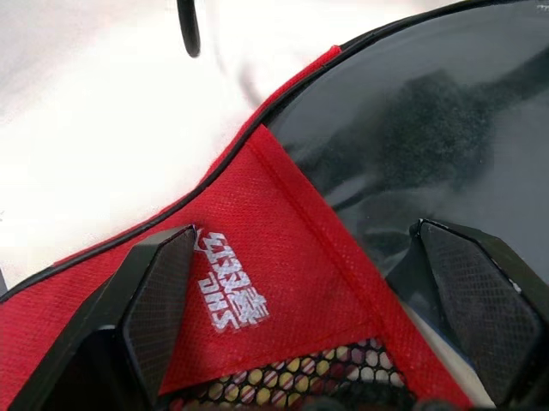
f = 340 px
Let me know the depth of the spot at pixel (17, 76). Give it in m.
Estimated at 0.168 m.
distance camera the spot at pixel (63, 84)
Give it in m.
0.162 m from the camera.
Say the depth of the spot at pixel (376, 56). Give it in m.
Close to 0.126 m.
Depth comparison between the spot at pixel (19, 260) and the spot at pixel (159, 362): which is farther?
The spot at pixel (19, 260), by depth.
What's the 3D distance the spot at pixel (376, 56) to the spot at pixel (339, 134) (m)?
I get 0.039 m.
